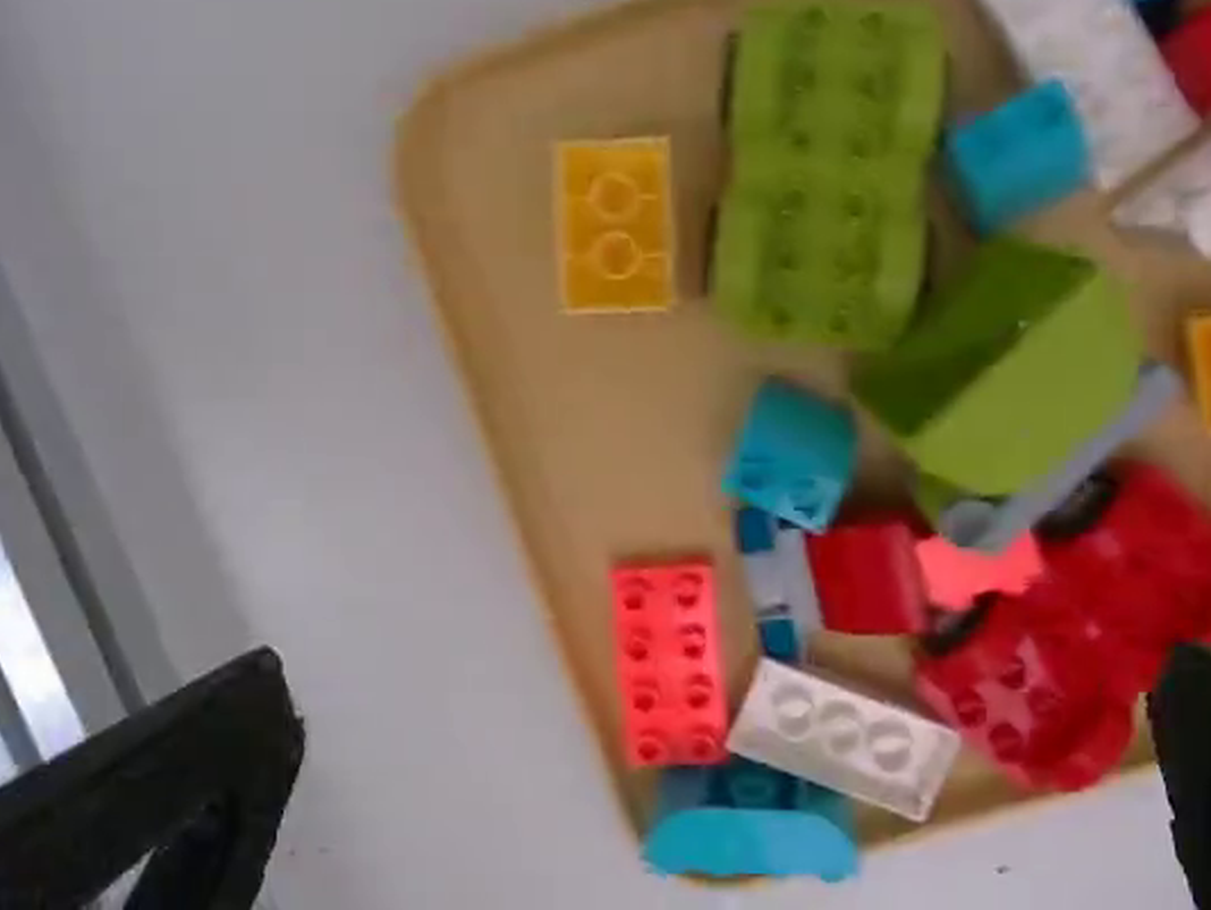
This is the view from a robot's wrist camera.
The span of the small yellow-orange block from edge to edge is 3 centimeters.
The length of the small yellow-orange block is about 5 centimeters.
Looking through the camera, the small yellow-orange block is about 25 centimeters away.
